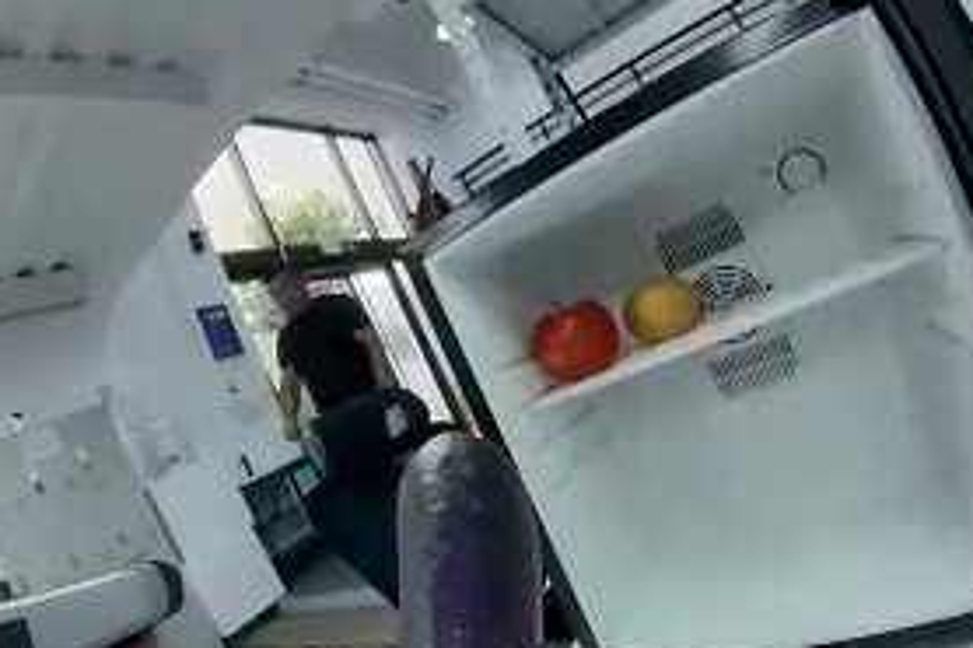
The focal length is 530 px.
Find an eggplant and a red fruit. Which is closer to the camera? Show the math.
Eggplant: at (470, 555), depth ≈ 11.6 cm
Red fruit: at (579, 338), depth ≈ 46.0 cm
Compare the depths: 11.6 < 46.0
Answer: eggplant
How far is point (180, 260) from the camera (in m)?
3.736
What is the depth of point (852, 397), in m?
0.472
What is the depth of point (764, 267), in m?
0.485
